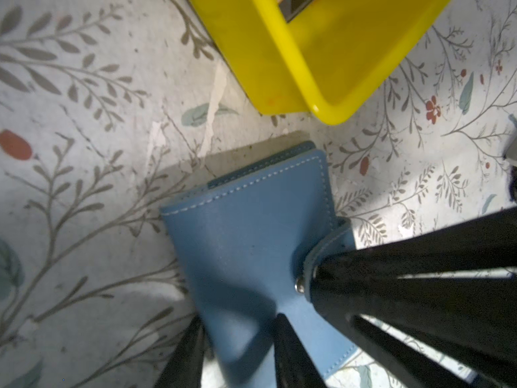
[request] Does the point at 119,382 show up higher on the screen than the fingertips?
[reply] no
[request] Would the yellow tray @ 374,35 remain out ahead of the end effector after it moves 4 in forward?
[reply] no
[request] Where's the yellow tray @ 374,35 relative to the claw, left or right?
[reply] right
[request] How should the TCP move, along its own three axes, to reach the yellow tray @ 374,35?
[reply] right by 2.1 in / up by 4.0 in / forward by 1.7 in
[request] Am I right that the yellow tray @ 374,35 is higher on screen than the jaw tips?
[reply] yes
